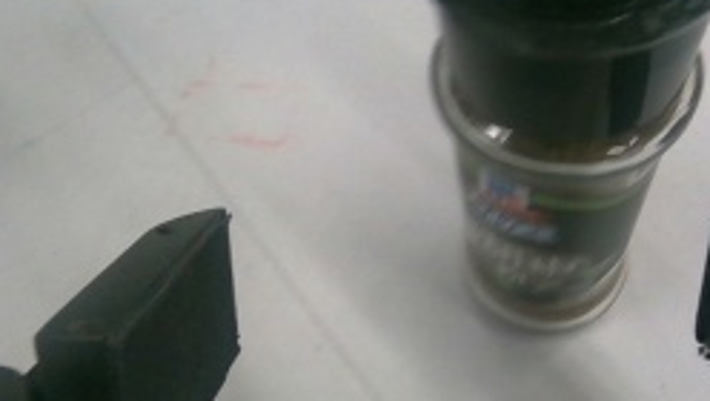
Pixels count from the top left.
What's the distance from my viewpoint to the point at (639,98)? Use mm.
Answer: 80 mm.
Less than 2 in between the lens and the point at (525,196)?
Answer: no
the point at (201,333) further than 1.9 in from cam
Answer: yes
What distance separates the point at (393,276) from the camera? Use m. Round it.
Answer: Somewhere near 0.17 m.
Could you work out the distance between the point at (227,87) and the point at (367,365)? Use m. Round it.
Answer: Close to 0.11 m.
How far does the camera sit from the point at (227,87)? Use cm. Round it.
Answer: Around 22 cm.
